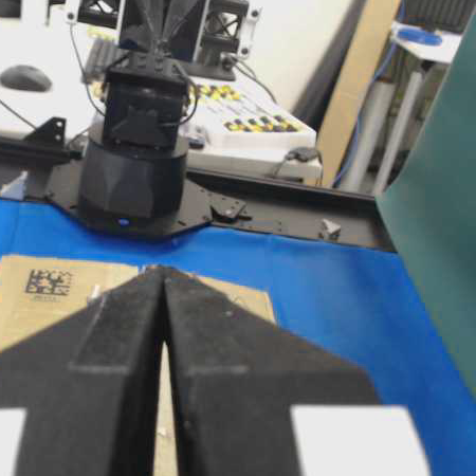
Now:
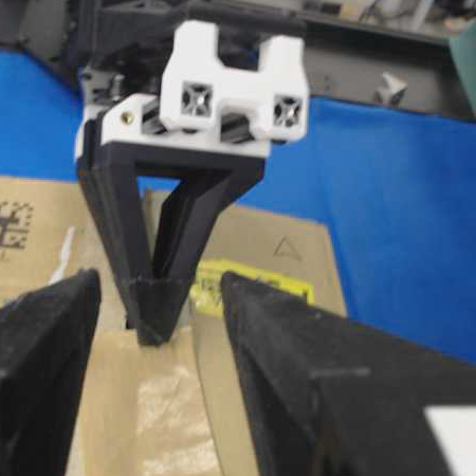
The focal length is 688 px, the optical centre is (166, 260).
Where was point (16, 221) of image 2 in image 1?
[61, 281]
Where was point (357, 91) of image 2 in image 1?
[303, 231]
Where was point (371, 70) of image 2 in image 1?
[315, 217]
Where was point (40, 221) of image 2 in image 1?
[76, 281]
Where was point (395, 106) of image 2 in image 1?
[333, 241]
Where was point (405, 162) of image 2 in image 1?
[340, 278]
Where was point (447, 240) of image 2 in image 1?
[373, 329]
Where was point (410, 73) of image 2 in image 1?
[347, 221]
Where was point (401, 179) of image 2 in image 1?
[337, 289]
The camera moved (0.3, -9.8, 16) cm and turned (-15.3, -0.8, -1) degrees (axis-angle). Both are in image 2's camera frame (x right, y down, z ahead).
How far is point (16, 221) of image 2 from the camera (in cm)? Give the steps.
Same point in image 1: (61, 281)
Lens distortion: small
Without the rotation = (61, 281) rotated by (15.3, 0.8, 1) degrees = (69, 92)
Parallax in y = 92 - 221 = -129 px
Pixels from centre = 92 - 260 = -168 px
Depth = (focal length × move down - pixels from centre × move ahead) / parallax = (688 × (-9.8) - (-168) × 16) / (-129) = (-6742.4 - (-2688)) / (-129) = -4054.4 / (-129) = 31.4 cm
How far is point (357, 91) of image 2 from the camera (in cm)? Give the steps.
Same point in image 1: (303, 231)
Lens distortion: small
Without the rotation = (303, 231) rotated by (15.3, 0.8, 1) degrees = (322, 43)
Parallax in y = 43 - 91 = -48 px
Pixels from centre = 43 - 260 = -217 px
Depth = (focal length × move down - pixels from centre × move ahead) / parallax = (688 × (-9.8) - (-217) × 16) / (-48) = (-6742.4 - (-3472)) / (-48) = -3270.4 / (-48) = 68.1 cm
